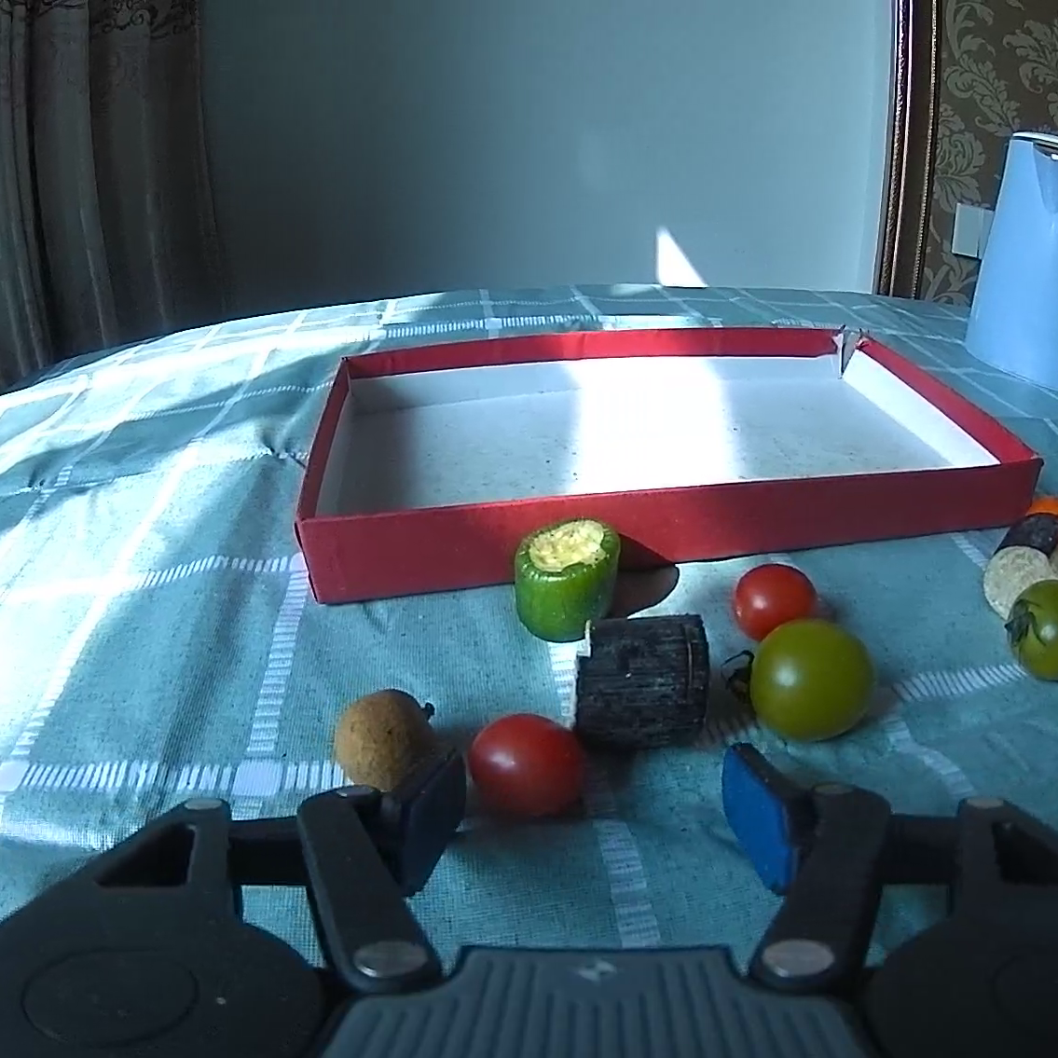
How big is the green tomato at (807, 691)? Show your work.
Real size ≈ 3.3 cm
Opposite edges: (795, 740), (827, 621)
Size in the image = √((827 - 795)² + (740 - 621)²) = 123 px
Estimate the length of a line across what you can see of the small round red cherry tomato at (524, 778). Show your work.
Real size ≈ 2.4 cm
Opposite edges: (522, 816), (529, 714)
Size in the image = √((529 - 522)² + (816 - 714)²) = 102 px
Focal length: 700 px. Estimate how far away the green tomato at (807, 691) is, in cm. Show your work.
Distance = focal length × real size / size in the image = 700 × 3.3 / 123 = 18.8 cm
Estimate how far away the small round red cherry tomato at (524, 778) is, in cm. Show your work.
Distance = focal length × real size / size in the image = 700 × 2.4 / 102 = 16.5 cm
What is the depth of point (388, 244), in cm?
111.6
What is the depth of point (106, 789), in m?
0.156
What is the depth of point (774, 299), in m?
0.660
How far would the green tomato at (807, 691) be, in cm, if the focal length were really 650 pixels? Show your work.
Distance = focal length × real size / size in the image = 650 × 3.3 / 123 = 17.4 cm
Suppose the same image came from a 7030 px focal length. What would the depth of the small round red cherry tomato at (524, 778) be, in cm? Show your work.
Distance = focal length × real size / size in the image = 7030 × 2.4 / 102 = 165.4 cm
